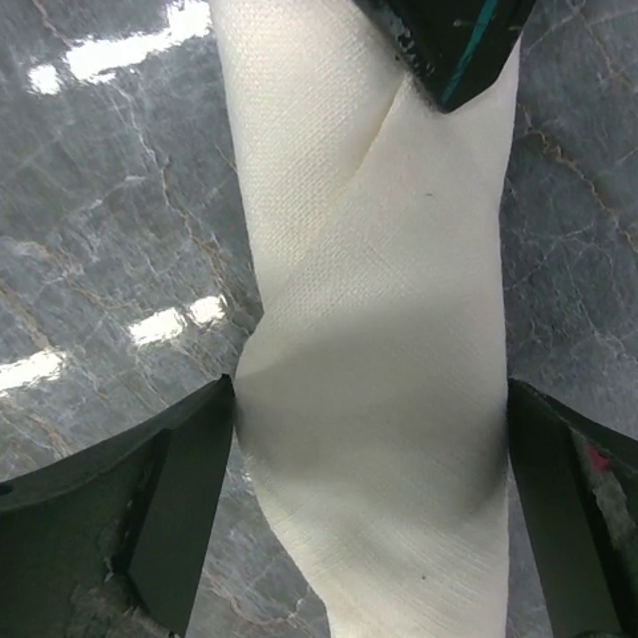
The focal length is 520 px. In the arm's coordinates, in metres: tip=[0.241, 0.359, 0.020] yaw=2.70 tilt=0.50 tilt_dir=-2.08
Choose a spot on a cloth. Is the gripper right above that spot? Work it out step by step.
Cloth: pixel (371, 375)
Going straight down, the gripper lands at: (366, 392)
Error right in the picture ≈ 0.001 m
Error up in the picture ≈ 0.019 m
Picture right, in the arm's axes = (cos(yaw), sin(yaw)) = (cos(2.70), sin(2.70)) = (-0.904, 0.427)
Picture up, in the arm's axes = (-sin(yaw), cos(yaw)) = (-0.427, -0.904)
Move = error right × picture right + error up × picture up = 0.001 × (-0.904, 0.427) + 0.019 × (-0.427, -0.904) = (-0.009, -0.017) m
Goal = tip + move = (0.241, 0.359) + (-0.009, -0.017) = (0.232, 0.342) m
Length of the move = √((-0.009)² + (-0.017)²) = 0.019 m
Lined up (within 0.02 m)? 0.019 < 0.02, so yes
